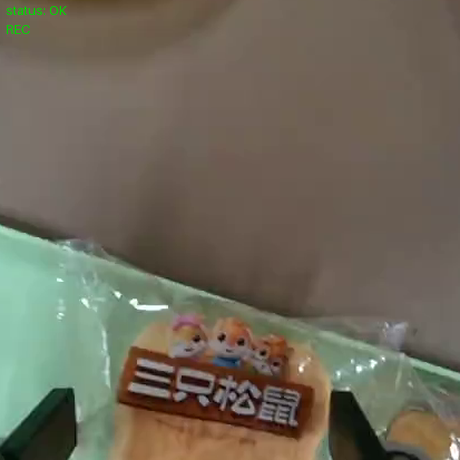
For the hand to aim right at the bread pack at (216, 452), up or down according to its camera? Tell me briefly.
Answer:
Direction: down.
